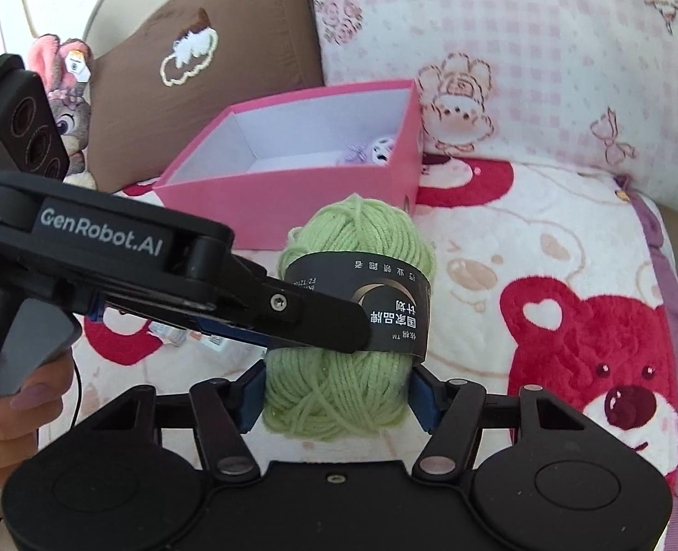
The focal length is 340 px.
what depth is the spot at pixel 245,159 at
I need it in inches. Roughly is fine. Estimated at 20 in.
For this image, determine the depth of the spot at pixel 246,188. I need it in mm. Roughly 318 mm.
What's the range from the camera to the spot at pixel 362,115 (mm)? Depth: 431 mm.
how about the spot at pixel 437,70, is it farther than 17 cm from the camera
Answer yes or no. Yes.
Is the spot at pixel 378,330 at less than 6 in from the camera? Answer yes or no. Yes.
